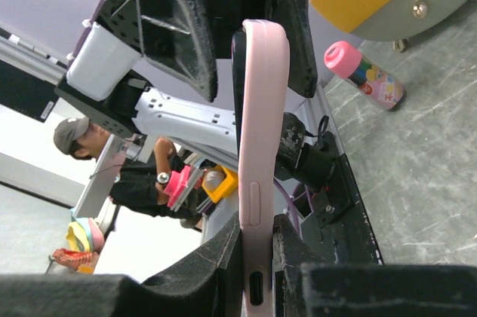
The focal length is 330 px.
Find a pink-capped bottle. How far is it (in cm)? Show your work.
Location: (347, 63)
Endpoints: (328, 48), (400, 102)
Size in the image = √((400 − 328)² + (102 − 48)²) = 90 px
Real size ≈ 13.3 cm
Depth = focal length × real size / size in the image = 330 × 13.3 / 90 = 48.8 cm
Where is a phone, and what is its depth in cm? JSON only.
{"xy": [265, 41], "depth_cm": 9.3}
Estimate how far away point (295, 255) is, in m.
0.092
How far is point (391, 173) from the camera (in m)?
0.441
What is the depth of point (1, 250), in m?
2.633
